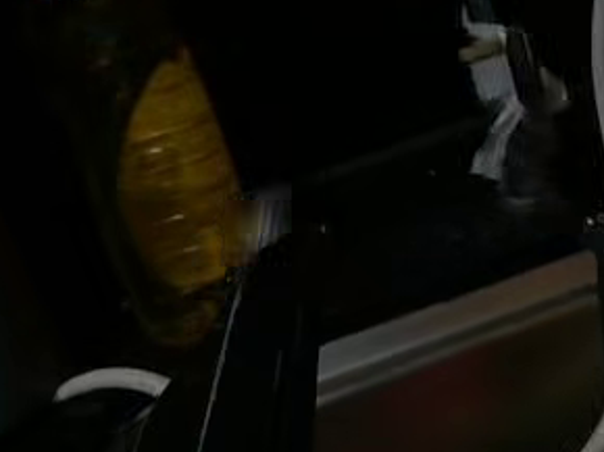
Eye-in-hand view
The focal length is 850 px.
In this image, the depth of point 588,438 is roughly 48.0 cm.
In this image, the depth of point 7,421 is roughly 48.2 cm.
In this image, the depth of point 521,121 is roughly 45.9 cm.
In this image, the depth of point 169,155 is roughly 49.7 cm.
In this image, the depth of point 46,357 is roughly 50.0 cm.
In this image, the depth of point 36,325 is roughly 49.8 cm.
